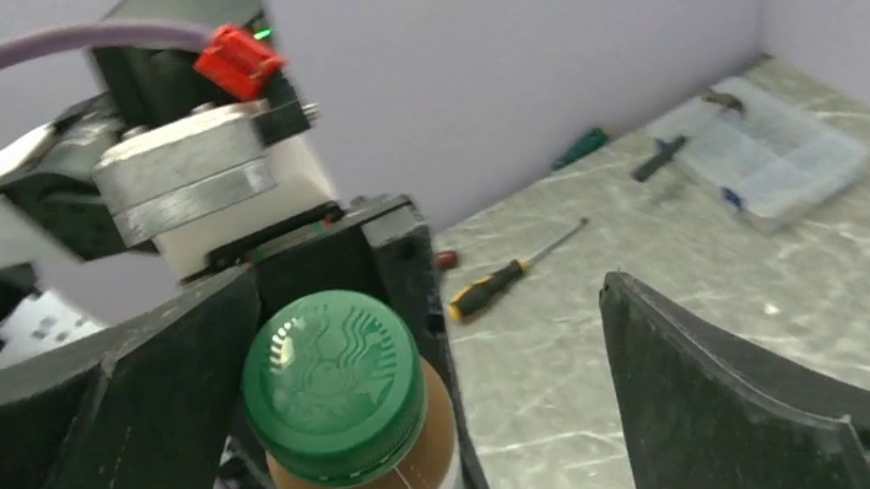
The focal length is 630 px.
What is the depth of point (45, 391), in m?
0.08
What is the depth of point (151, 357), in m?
0.10
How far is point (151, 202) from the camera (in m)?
0.16
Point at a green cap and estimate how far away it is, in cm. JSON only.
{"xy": [335, 395], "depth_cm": 13.5}
